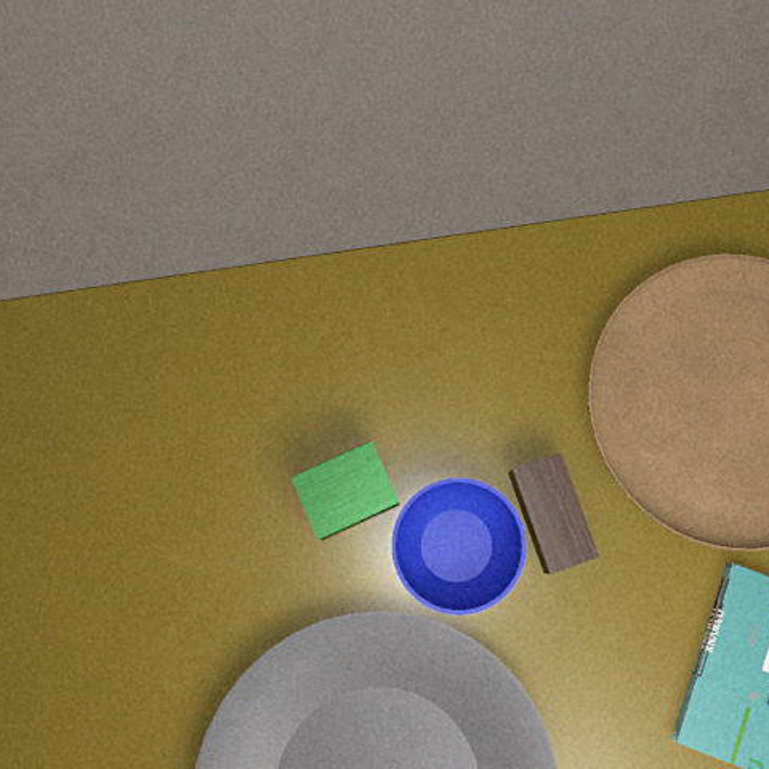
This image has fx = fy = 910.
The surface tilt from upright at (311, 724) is 89 degrees.
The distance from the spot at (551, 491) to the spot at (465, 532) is 7.2 centimetres.
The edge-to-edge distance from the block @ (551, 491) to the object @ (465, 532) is 0.7 centimetres.
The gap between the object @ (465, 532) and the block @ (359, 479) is 0.4 centimetres.
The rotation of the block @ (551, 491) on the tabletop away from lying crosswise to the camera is 71 degrees.
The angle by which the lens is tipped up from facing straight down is 10 degrees.
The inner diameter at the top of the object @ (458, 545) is 8.7 centimetres.
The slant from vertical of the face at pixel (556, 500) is 90 degrees.
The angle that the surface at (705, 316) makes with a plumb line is 90 degrees.
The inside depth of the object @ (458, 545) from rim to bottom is 3.4 centimetres.
